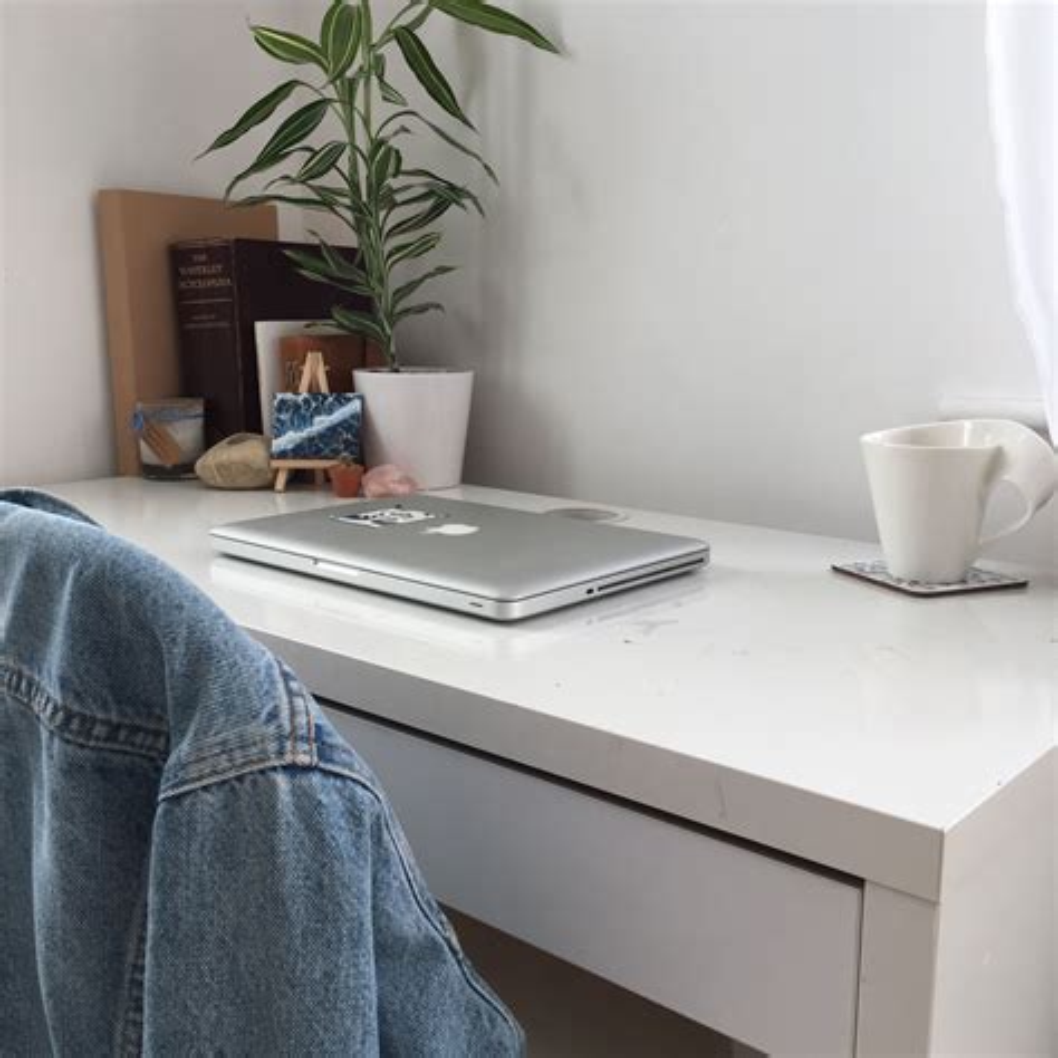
I'd like to know the width of the white plant pot near column 416, row 420.
A: 0.03 metres
B: 0.07 metres
C: 0.13 metres
-> C
The silver laptop near column 460, row 554, length end to end?
A: 0.59 metres
B: 0.97 metres
C: 0.36 metres
-> C
who is bigger, the wooden easel near column 306, row 387 or the beige stone near column 237, row 463?
A: the beige stone
B: the wooden easel
-> B
